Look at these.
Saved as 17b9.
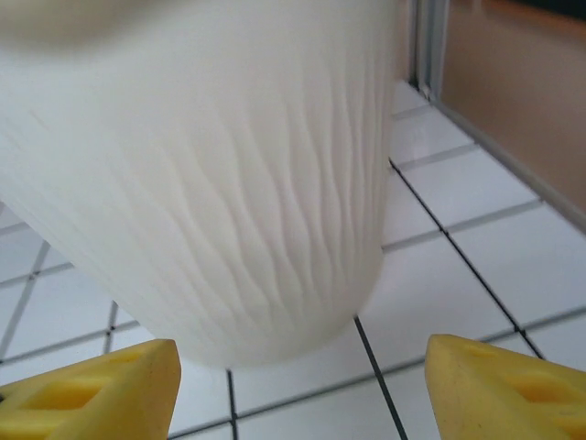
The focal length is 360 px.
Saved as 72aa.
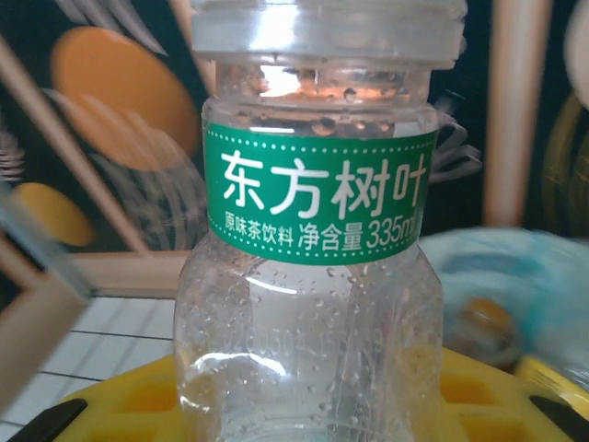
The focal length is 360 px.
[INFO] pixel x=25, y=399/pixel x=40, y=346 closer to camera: pixel x=25, y=399
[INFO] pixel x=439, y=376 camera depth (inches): 2.8
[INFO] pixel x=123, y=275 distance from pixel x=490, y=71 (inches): 33.7
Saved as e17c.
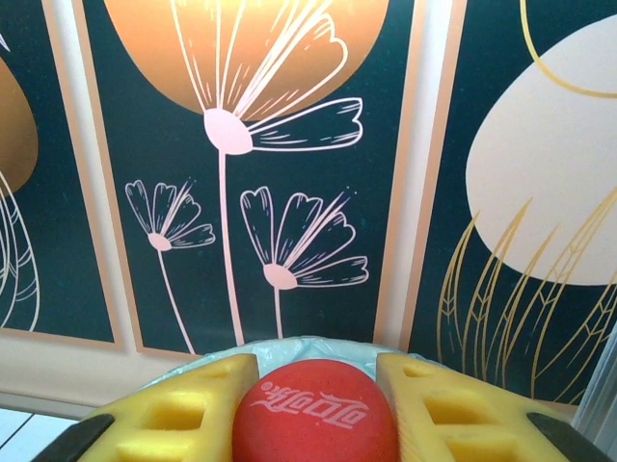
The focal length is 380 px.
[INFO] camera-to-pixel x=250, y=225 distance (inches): 16.7
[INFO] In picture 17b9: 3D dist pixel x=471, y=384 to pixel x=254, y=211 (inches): 4.1
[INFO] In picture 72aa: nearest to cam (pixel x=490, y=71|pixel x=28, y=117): pixel x=490, y=71
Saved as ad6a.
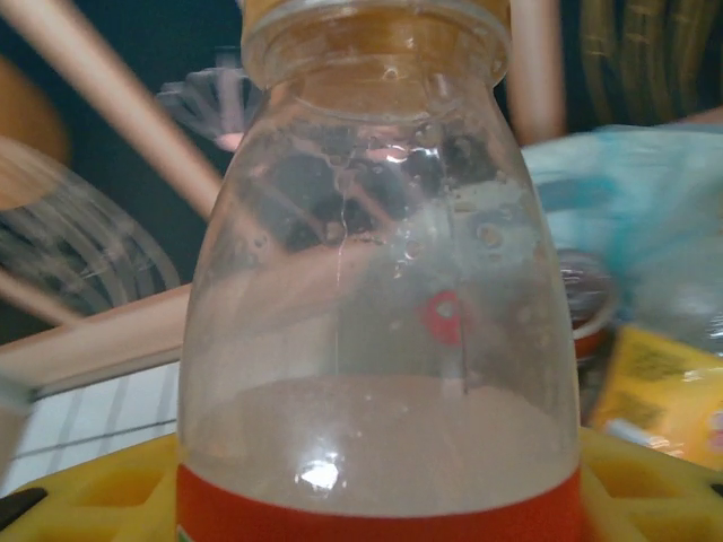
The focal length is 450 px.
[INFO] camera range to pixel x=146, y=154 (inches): 17.7
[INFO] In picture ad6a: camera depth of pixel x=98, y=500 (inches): 2.6
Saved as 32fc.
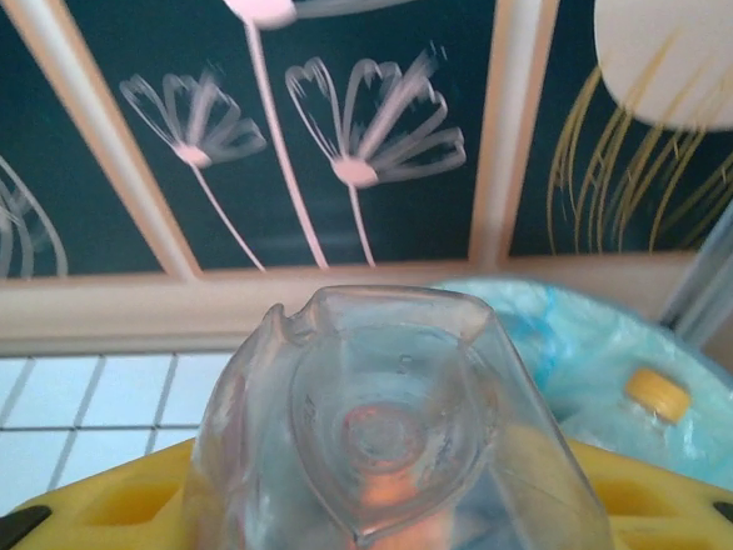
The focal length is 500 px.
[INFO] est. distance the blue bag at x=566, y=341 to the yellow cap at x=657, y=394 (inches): 2.3
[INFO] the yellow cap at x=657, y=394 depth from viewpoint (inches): 10.5
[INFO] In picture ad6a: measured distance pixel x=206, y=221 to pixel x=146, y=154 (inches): 4.1
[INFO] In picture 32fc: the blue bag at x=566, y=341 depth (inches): 12.1
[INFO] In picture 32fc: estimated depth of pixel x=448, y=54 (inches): 14.6
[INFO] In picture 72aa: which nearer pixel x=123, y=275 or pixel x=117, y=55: pixel x=117, y=55
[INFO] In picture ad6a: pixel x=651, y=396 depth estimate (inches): 7.8
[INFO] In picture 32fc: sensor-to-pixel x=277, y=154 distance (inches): 17.5
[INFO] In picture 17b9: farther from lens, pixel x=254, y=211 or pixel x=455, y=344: pixel x=254, y=211
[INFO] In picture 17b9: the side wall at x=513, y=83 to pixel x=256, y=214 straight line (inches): 14.9
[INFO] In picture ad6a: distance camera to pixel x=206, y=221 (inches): 20.7
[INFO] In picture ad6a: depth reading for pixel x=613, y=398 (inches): 8.5
